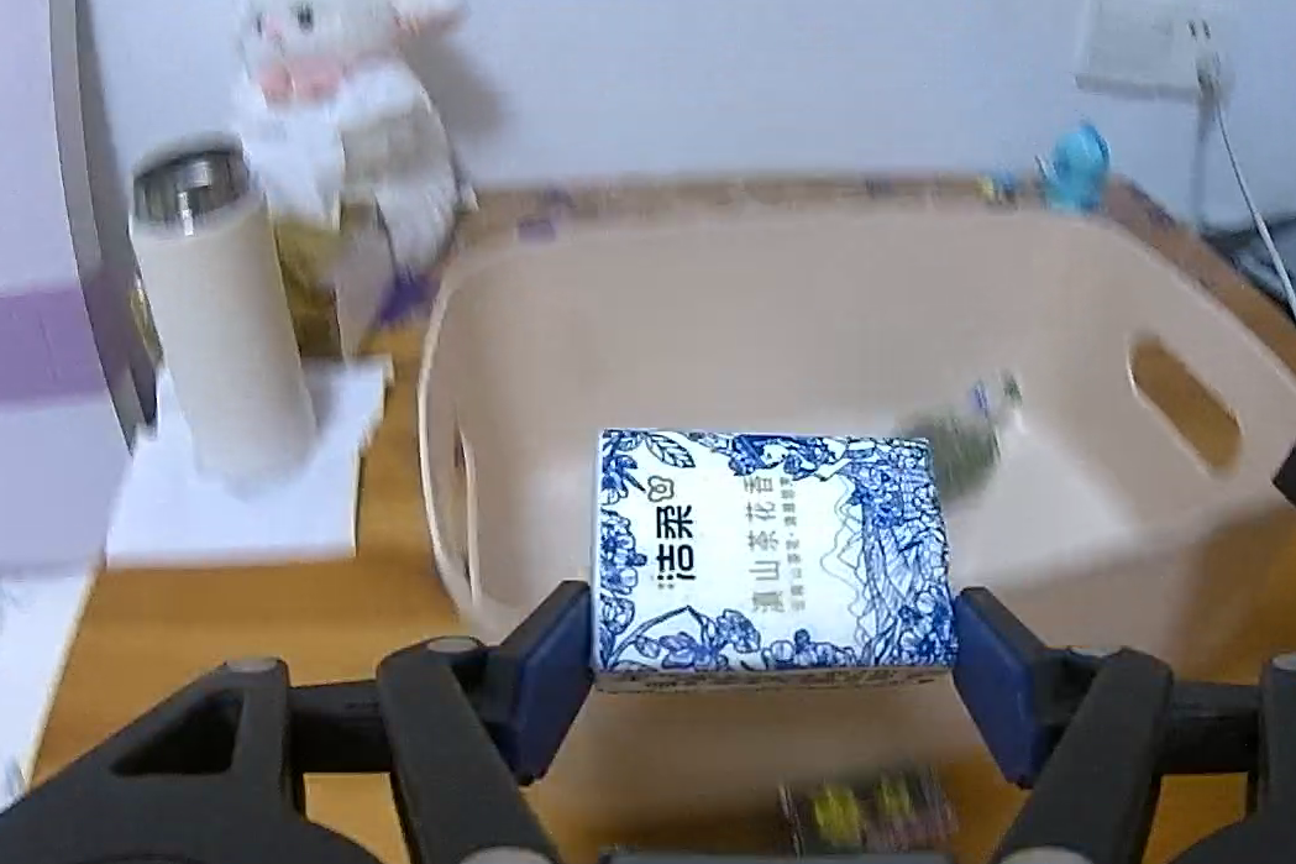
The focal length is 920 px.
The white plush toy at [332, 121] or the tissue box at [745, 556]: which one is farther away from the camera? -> The white plush toy
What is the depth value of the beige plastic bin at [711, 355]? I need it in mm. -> 406 millimetres
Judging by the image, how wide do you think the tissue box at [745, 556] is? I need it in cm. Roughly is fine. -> 6 centimetres
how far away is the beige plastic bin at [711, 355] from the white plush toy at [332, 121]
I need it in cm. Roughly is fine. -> 28 centimetres
